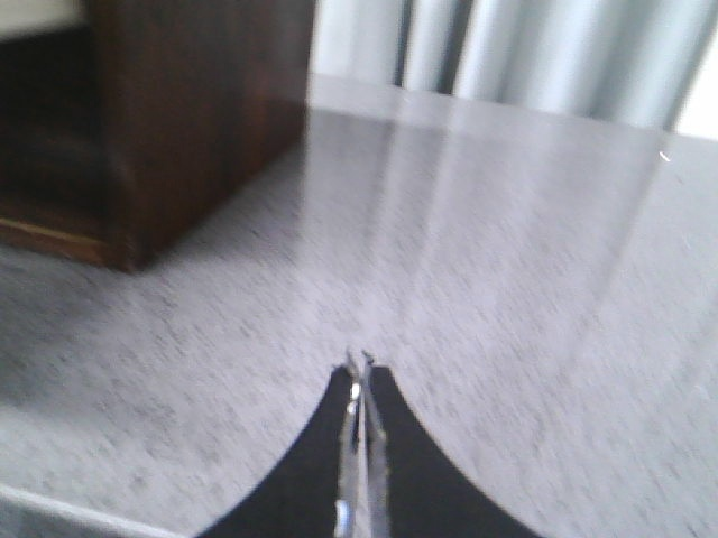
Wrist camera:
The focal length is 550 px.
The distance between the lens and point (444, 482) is 3.1 inches.
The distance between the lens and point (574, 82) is 27.5 inches.
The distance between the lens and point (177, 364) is 9.0 inches.
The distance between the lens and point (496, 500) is 7.5 inches.
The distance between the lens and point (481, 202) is 16.5 inches.
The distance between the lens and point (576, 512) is 7.4 inches.
